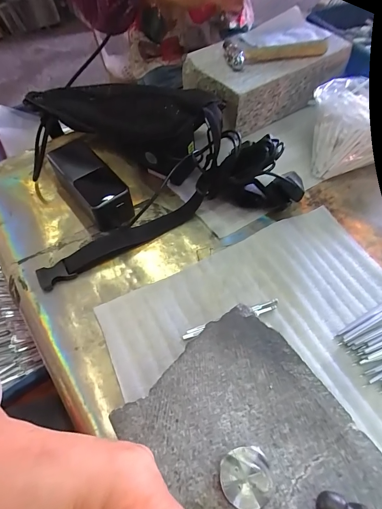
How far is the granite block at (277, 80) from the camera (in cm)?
51.6
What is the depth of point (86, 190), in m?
0.38
